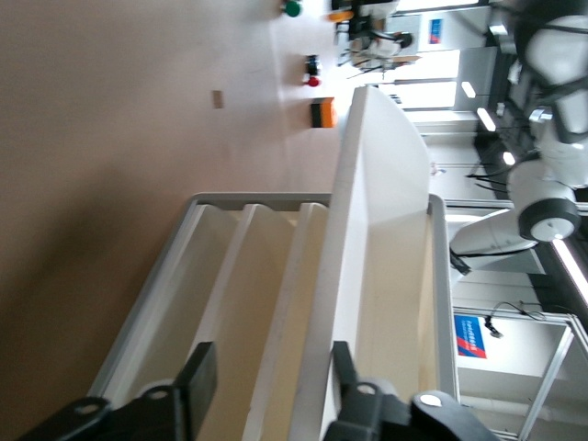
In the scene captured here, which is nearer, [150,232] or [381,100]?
[381,100]

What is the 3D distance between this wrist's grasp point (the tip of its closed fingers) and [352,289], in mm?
98

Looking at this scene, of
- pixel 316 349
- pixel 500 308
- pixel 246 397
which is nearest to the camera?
pixel 316 349

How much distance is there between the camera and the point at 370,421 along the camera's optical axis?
0.097 meters

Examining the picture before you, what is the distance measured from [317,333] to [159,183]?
28.2cm

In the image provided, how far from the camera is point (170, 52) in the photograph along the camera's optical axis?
384 mm

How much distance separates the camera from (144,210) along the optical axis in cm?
35.5

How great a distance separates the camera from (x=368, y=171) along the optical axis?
29.6 cm

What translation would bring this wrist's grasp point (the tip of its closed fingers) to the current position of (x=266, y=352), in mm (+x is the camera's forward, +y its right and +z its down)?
(118, -14, 39)

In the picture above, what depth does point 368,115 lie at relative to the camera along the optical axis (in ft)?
0.842

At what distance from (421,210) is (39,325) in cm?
33.5

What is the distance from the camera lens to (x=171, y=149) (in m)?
0.394

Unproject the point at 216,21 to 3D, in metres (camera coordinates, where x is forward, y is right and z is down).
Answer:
(0.482, -0.110, -0.277)

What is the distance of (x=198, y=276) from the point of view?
1.286ft

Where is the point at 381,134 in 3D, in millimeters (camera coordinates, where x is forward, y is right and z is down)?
(279, 67, -71)

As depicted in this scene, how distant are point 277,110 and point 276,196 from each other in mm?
406

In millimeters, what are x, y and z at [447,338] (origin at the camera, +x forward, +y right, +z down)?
(269, 115, 86)

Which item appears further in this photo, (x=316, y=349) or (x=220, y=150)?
(x=220, y=150)

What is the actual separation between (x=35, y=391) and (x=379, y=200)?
308 mm

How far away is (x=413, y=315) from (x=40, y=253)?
31.2cm

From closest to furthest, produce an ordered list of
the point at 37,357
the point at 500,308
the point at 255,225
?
the point at 37,357 → the point at 255,225 → the point at 500,308

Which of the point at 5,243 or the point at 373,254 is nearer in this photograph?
the point at 5,243

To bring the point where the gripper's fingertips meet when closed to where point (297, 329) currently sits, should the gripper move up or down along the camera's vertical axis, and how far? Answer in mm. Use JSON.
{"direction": "down", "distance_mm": 30}

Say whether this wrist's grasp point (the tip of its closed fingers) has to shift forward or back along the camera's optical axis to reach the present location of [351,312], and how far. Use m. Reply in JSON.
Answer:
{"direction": "forward", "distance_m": 0.082}

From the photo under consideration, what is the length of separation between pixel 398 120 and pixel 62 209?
267mm

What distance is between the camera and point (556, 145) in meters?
0.611

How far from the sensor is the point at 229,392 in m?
0.318
